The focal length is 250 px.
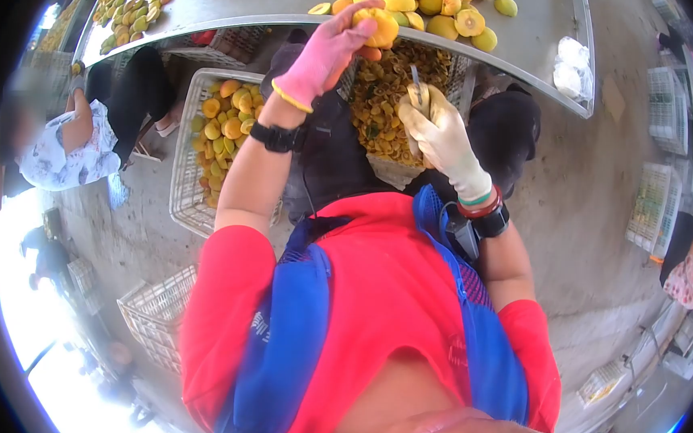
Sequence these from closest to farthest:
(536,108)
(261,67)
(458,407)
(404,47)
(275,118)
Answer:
(458,407) → (275,118) → (536,108) → (404,47) → (261,67)

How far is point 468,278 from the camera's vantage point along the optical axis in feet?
0.889

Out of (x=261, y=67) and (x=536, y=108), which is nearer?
(x=536, y=108)

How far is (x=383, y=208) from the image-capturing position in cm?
42.5

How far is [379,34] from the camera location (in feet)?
0.802

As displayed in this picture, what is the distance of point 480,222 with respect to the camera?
29.6cm

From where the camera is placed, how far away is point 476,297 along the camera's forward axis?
0.792ft

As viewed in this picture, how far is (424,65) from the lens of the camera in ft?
2.335

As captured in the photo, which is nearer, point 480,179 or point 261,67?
point 480,179

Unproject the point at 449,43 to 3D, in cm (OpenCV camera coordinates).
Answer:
(18.5, -32.3, 34.5)

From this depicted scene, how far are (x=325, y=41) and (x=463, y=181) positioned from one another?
236mm

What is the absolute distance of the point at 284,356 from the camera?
0.512ft

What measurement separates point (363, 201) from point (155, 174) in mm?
1246

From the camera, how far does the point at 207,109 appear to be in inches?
26.47

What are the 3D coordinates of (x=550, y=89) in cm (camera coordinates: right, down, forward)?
(42.0, -26.6, 32.8)

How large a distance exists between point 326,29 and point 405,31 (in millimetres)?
215

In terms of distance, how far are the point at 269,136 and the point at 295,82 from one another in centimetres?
7.7

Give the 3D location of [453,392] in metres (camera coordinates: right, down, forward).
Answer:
(0.082, 0.142, 0.146)

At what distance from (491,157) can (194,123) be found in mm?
876

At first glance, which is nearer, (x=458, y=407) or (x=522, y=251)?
(x=458, y=407)

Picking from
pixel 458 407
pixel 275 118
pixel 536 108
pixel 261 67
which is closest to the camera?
pixel 458 407

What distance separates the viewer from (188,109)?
0.632 m

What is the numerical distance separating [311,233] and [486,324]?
0.907ft
